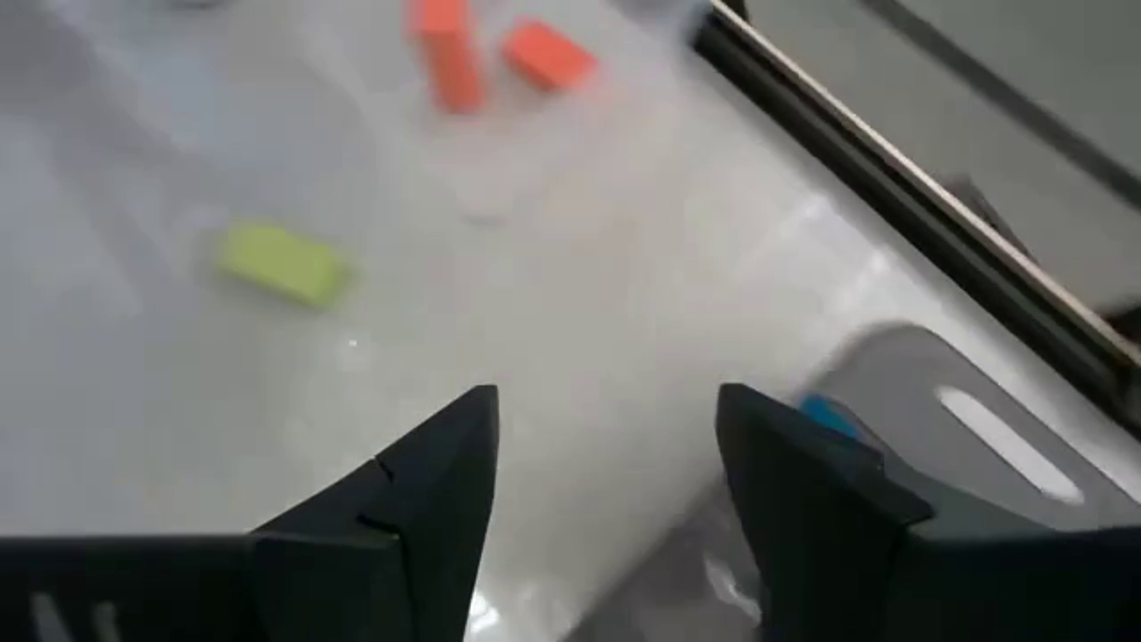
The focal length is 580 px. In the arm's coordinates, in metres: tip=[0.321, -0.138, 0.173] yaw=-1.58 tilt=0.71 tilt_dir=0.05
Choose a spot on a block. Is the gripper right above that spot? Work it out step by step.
Block: pixel (291, 264)
Going straight down, the gripper lands at: (608, 483)
Offset right in the image ≈ -0.163 m
Offset up in the image ≈ 0.109 m
Image right, in the arm's axes = (cos(yaw), sin(yaw)) = (cos(-1.58), sin(-1.58)) = (-0.009, -1.000)
Image up, in the arm's axes = (-sin(yaw), cos(yaw)) = (1.000, -0.009)
Move = offset right × image right + offset up × image up = -0.163 × (-0.009, -1.000) + 0.109 × (1.000, -0.009) = (0.110, 0.162) m
New position = tip + move = (0.321, -0.138) + (0.110, 0.162) = (0.431, 0.024) m
Distance to move = √(0.110² + 0.162²) = 0.196 m
Lined up (within 0.02 m)? 0.196 ≥ 0.02, so no
